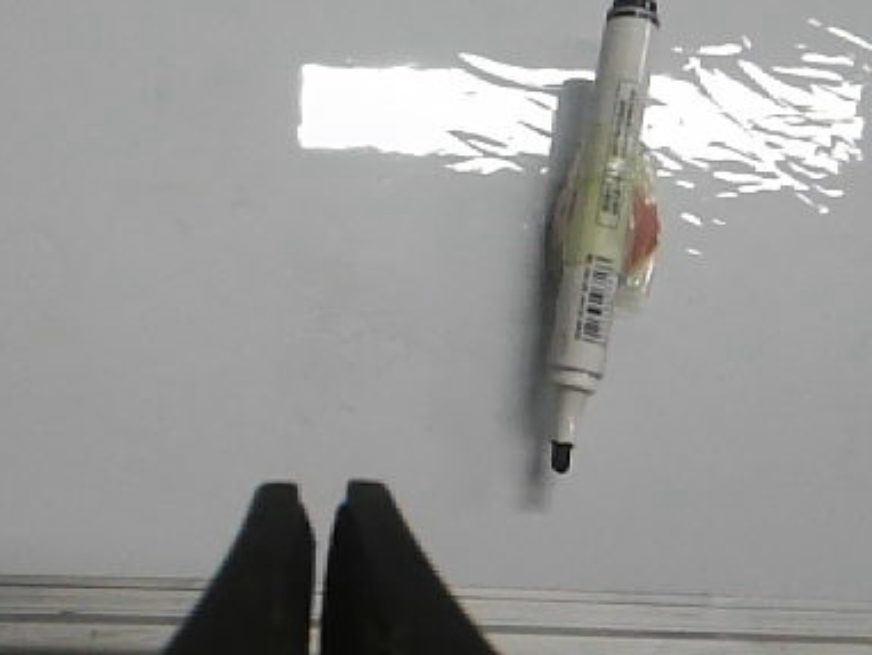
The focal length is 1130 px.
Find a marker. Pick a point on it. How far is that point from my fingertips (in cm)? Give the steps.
Where the fingertips would meet: pixel (320, 563), depth ≈ 11.6 cm
Marker: pixel (593, 207), depth ≈ 30.7 cm
Forward = object depth - fingertip depth = 30.7 - 11.6 = 19.1 cm
Right of the fingertips ≈ 7.4 cm
Down from the fingertips ≈ -4.3 cm
Total distance = √(forward² + right² + down²) = √(19.1² + 7.4² + (-4.3)²) = 20.9 cm
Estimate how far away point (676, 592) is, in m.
0.297
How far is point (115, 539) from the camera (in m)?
0.286
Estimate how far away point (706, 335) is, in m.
0.323
